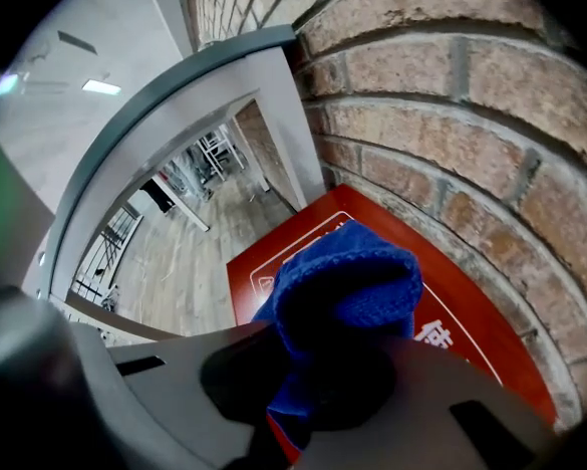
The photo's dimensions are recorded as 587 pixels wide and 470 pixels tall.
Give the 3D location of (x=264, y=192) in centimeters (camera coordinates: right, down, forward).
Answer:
(-28.5, -41.7, 144.8)

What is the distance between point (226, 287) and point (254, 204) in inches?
31.02

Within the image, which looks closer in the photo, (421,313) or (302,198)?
(421,313)

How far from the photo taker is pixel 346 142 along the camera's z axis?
200 mm

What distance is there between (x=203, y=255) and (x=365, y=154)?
139.2 centimetres

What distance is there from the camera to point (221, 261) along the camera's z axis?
1065 millimetres

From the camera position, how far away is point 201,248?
1.30 metres

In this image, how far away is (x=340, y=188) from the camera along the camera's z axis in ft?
0.60

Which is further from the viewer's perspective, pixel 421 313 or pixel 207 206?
pixel 207 206

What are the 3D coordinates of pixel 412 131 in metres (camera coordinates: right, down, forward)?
(0.110, -0.099, 0.104)

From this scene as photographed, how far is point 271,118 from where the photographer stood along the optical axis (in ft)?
0.64

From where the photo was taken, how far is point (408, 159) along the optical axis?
0.13 meters

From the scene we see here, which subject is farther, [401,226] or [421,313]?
[401,226]

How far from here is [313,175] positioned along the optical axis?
10.91 inches

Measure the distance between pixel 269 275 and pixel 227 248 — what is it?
1.10 meters

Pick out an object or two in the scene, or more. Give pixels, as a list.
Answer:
- bunched blue cloth (350, 282)

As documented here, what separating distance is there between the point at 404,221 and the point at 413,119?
0.429 feet

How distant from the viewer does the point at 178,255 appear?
142.0 cm
